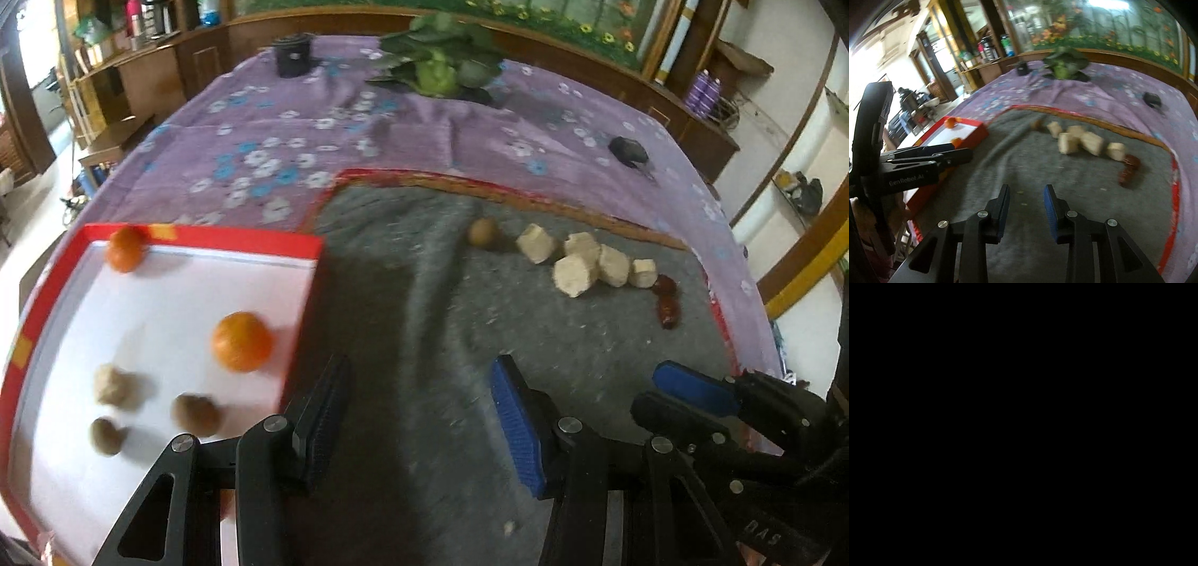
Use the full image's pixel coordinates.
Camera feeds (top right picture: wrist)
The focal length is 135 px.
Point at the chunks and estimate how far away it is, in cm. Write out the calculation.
Position in the image: (1069, 143)
Edge pixels: (1068, 132), (1068, 154)
Size in pixels = 154 - 132 = 22 px
True size ≈ 3.1 cm
Depth = focal length * true size / size in pixels = 135 * 3.1 / 22 = 19.0 cm
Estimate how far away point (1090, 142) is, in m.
0.172
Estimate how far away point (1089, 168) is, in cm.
17.2
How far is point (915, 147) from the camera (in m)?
0.151
